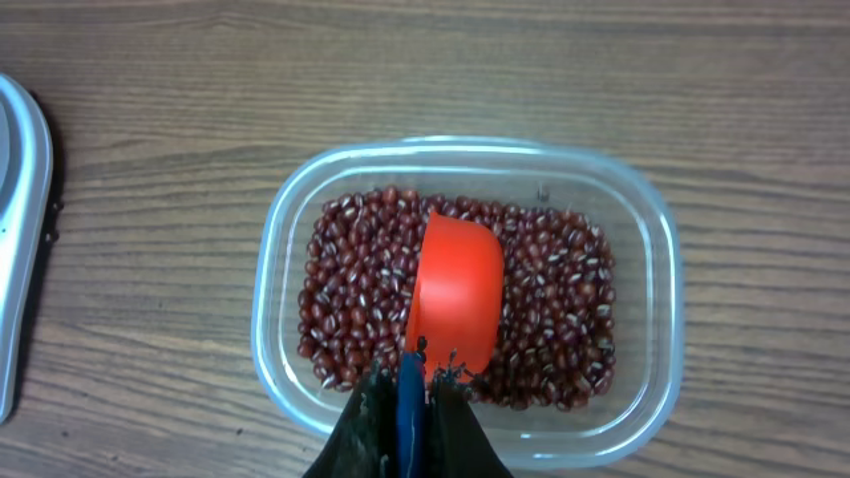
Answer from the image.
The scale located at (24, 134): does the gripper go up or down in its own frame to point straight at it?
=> It's up in the gripper's frame.
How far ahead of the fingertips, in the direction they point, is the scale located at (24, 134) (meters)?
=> Still 0.186 m.
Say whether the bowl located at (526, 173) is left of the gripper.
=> no
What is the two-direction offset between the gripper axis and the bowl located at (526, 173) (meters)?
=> Shift 0.041 m right and 0.024 m up.
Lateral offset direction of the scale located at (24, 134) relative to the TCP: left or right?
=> The scale located at (24, 134)? left.
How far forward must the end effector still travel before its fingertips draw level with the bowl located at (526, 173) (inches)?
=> Approx. 3.7 in.
